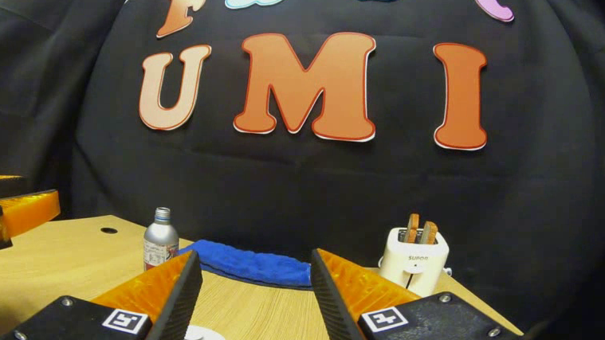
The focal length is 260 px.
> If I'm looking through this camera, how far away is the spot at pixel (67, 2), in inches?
about 19.4 inches
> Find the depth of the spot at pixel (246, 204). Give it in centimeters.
about 68.1 centimeters
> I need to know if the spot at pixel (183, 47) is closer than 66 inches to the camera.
yes
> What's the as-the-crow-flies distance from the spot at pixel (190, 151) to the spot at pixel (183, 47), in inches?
about 17.0 inches
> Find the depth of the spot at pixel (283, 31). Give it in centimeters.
about 62.9 centimeters
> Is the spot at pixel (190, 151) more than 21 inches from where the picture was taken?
yes
